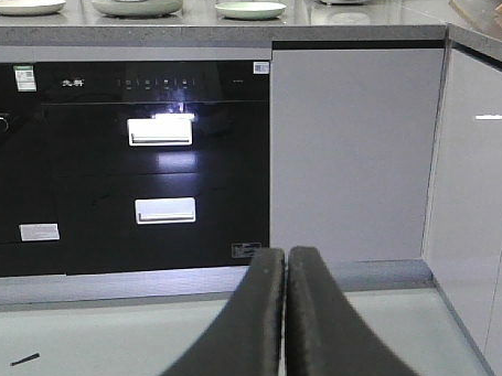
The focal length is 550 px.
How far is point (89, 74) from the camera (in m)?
1.402
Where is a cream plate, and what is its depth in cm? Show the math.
Pixel: (233, 9)
Endpoints: (217, 11), (284, 11)
Apparent span = 284 - 217 = 67 px
True span ≈ 18.0 cm
Depth = focal length × true span / apparent span = 550 × 18.0 / 67 = 147.8 cm
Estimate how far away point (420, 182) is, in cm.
158.4
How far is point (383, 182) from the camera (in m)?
1.569
